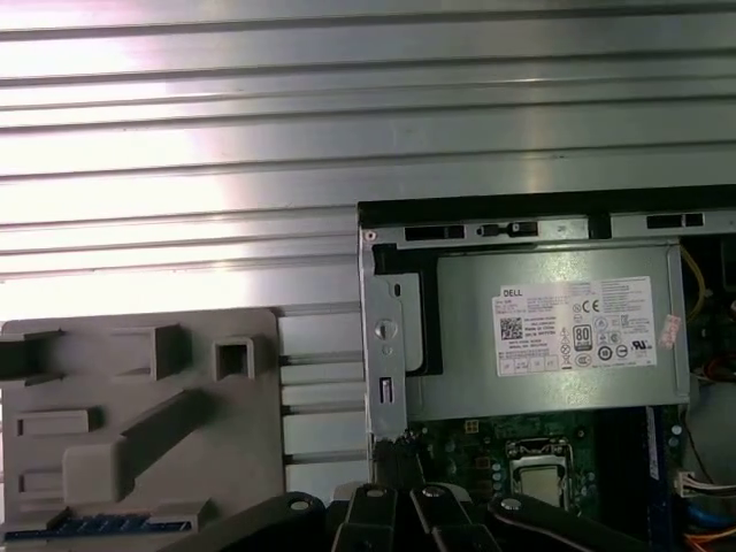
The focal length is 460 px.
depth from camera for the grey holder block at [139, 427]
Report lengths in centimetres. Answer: 25.9 cm.
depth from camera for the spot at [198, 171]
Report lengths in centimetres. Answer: 37.0 cm.
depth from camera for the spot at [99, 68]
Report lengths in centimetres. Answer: 37.2 cm.
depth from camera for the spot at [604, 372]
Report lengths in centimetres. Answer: 21.5 cm.
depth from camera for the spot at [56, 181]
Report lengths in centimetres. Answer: 36.8 cm.
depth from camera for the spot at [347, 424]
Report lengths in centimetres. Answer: 36.6 cm.
